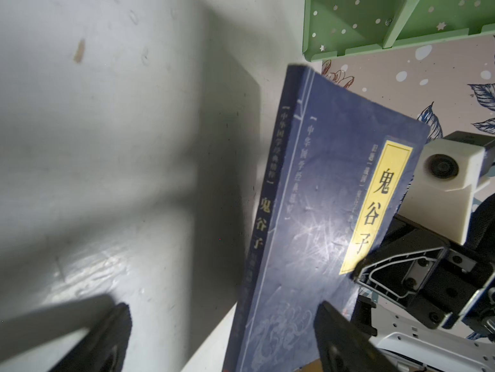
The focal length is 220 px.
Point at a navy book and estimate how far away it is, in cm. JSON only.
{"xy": [346, 147], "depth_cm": 12.1}
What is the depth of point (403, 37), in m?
0.315
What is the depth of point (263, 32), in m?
0.206
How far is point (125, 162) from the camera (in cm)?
8.9
